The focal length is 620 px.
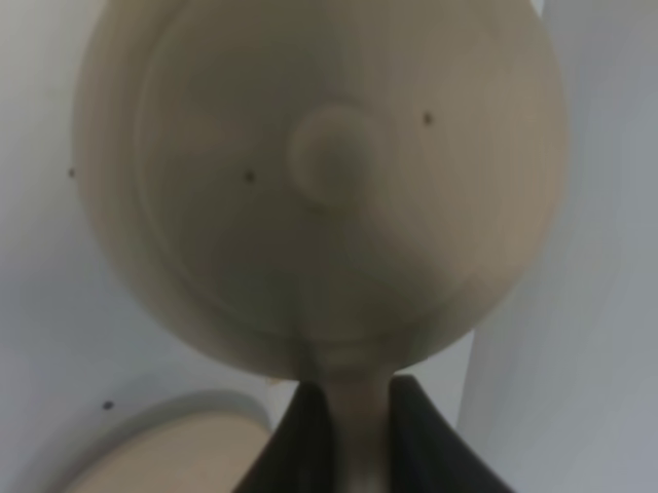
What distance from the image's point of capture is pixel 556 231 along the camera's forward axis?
0.395 m

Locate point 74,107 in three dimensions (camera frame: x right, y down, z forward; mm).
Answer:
(-68, -37, 168)

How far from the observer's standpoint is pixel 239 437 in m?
0.268

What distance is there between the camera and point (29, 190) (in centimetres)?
17.1

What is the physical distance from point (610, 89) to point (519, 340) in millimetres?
185

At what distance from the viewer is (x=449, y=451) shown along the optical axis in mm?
88

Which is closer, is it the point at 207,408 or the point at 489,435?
the point at 207,408

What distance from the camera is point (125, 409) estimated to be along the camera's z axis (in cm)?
22.8

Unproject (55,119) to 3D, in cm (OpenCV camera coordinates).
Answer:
(-7.3, -3.4, 16.7)

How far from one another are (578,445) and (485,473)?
15.28 inches

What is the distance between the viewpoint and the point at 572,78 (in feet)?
1.144

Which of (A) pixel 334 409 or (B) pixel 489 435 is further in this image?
(B) pixel 489 435

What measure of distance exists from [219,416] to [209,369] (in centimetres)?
2.4

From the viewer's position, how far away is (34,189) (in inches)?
6.75

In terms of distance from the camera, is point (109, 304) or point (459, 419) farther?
point (459, 419)

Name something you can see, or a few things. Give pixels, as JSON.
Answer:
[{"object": "teapot", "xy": [329, 205]}]

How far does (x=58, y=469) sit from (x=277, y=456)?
0.532 feet

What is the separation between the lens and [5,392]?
0.191 meters
